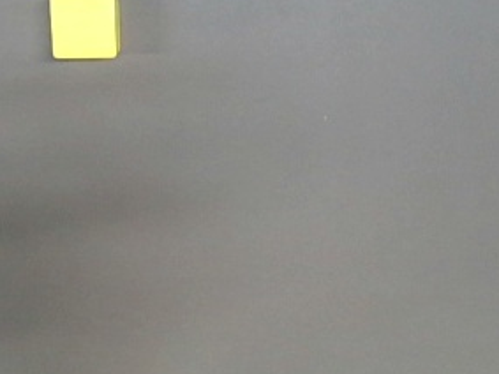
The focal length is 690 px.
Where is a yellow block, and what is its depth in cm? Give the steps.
Pixel: (83, 20)
Endpoints: (52, 26), (119, 26)
Size in the image = 119 - 52 = 67 px
Actual size ~ 5.1 cm
Depth = focal length * actual size / size in the image = 690 * 5.1 / 67 = 52.5 cm
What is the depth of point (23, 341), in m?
0.643
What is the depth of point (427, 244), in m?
0.631
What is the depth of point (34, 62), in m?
0.579
